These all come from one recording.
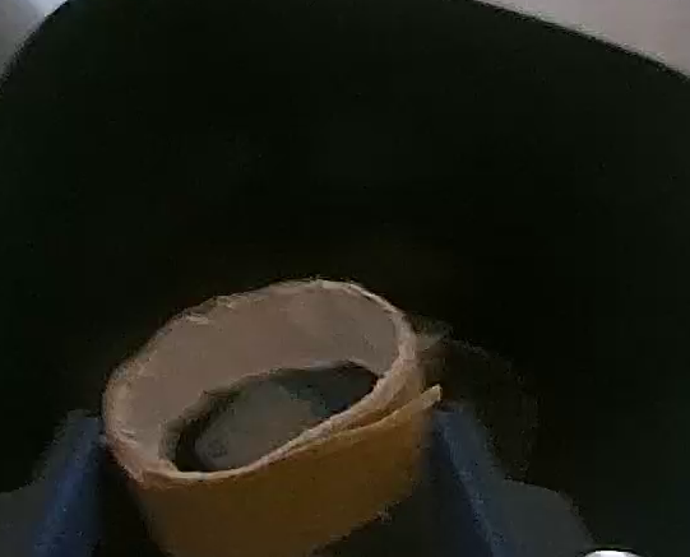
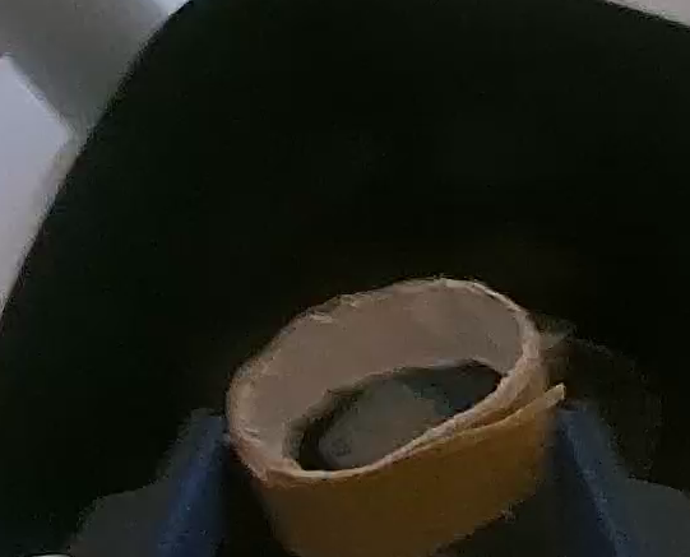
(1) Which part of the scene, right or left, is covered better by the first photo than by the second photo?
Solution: Right
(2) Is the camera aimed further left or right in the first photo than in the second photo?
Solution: Right
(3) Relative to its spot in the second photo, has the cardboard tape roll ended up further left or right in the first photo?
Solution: Left
